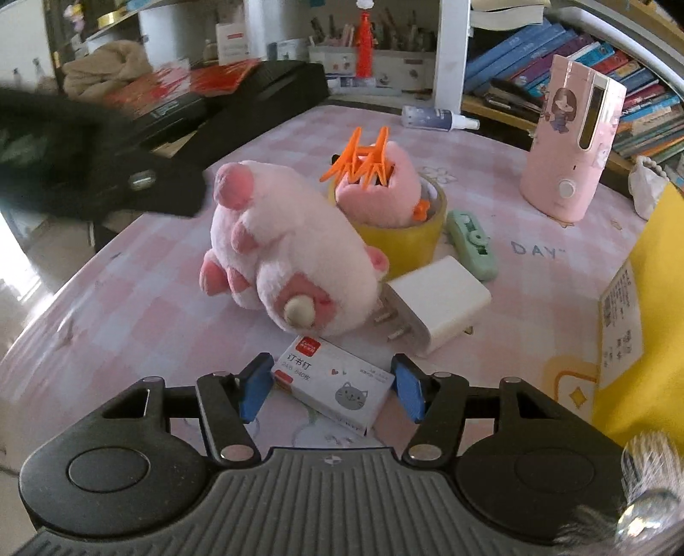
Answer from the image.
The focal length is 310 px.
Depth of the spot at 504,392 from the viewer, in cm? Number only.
7.6
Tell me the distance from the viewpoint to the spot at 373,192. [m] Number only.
0.174
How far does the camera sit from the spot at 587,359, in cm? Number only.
15.8
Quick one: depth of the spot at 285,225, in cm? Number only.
14.5
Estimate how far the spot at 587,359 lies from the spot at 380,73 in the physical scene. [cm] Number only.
62.0
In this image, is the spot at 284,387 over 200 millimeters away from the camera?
No.
